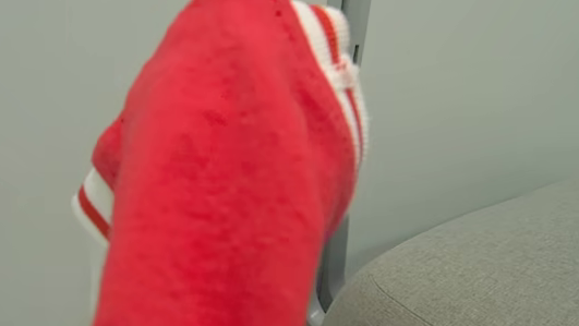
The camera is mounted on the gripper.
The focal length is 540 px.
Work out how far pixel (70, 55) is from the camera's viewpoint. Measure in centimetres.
52.1cm
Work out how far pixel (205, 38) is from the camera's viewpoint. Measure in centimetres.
8.9cm
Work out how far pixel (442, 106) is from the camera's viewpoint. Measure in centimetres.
97.2cm
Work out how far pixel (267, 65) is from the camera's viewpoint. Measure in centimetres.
8.7cm
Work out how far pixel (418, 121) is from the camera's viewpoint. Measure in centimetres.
94.7cm
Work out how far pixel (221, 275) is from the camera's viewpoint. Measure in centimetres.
7.2cm
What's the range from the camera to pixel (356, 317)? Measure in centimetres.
54.0cm
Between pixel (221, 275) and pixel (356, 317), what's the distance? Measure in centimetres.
49.4cm
